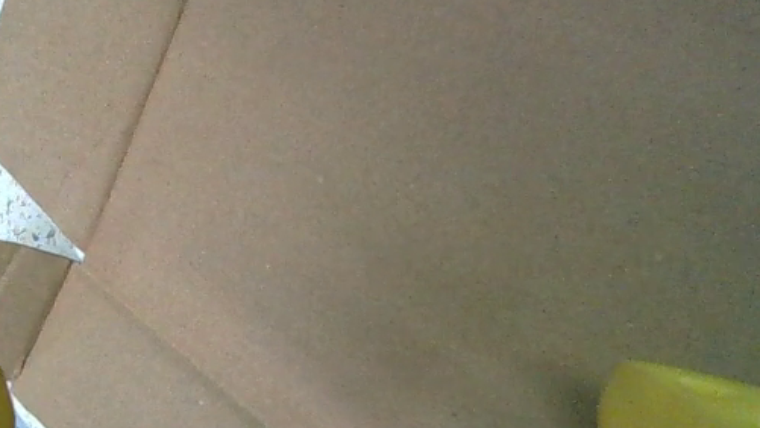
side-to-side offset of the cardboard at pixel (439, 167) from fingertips 3.0 cm to the right
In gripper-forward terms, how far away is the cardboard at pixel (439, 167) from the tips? ~5.1 cm
